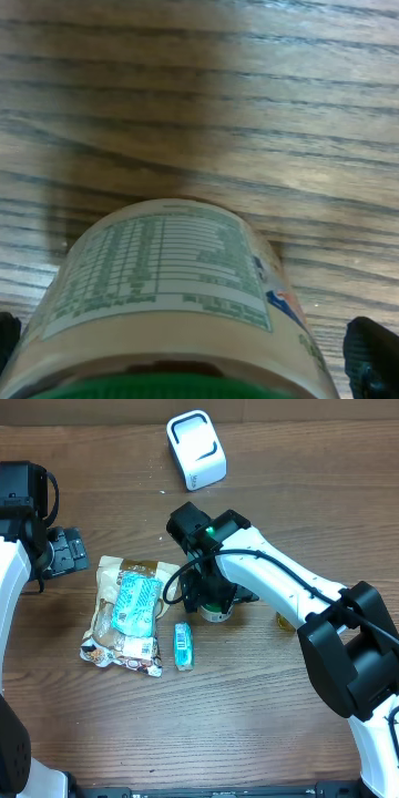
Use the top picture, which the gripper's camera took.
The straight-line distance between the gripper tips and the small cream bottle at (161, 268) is 3.0 cm.
